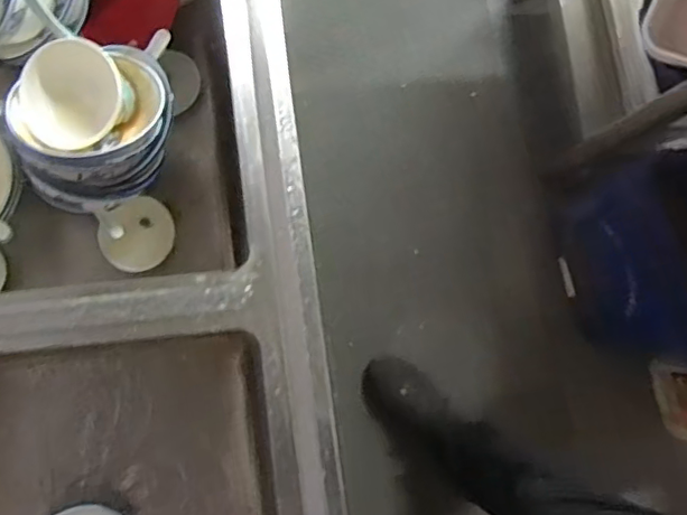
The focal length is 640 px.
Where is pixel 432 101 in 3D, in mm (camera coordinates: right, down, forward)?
(185, -336, 1394)

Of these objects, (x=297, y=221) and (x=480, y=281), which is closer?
(x=297, y=221)

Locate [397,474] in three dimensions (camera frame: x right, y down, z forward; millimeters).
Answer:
(92, 399, 1295)

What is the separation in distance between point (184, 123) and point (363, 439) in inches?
30.06

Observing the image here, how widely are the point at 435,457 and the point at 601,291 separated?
0.424 m

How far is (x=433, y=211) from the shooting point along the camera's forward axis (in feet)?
4.575

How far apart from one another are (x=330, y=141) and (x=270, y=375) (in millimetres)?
864

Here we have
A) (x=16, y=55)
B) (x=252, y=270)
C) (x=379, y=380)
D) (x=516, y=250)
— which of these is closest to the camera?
(x=252, y=270)

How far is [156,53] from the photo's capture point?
66.0 cm

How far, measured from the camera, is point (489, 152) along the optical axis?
1401mm

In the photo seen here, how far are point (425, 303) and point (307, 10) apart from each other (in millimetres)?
664

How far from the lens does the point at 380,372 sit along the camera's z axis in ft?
4.153

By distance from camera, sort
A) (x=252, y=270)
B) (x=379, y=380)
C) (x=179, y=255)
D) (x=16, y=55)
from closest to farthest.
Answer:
1. (x=252, y=270)
2. (x=16, y=55)
3. (x=179, y=255)
4. (x=379, y=380)

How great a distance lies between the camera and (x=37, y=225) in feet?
2.635

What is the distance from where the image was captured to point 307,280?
56.3cm

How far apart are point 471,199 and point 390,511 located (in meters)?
0.627

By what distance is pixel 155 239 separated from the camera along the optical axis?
2.456 ft

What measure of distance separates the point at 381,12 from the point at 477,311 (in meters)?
0.671

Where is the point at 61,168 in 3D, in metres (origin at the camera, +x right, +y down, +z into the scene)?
(-0.264, -0.082, 0.567)

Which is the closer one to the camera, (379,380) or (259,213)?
(259,213)

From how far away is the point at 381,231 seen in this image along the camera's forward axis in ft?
4.511

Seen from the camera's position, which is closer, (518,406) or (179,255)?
(179,255)

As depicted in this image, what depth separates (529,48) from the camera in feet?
4.432
